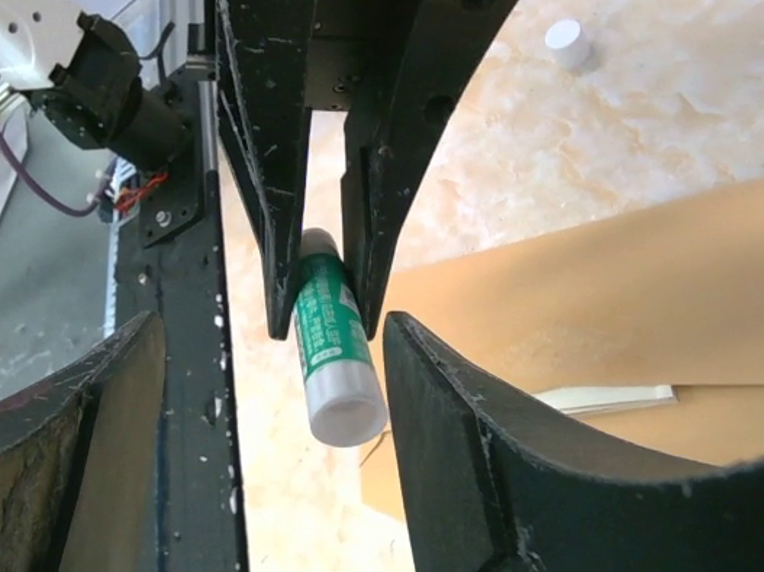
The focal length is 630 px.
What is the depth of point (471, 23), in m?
0.140
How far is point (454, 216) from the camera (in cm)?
36.8
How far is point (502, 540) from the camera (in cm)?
6.9
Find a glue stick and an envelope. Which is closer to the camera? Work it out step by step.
Glue stick: at (348, 414), depth ≈ 15.2 cm
Envelope: at (682, 296), depth ≈ 27.6 cm
Comparison: 15.2 < 27.6
Closer: glue stick
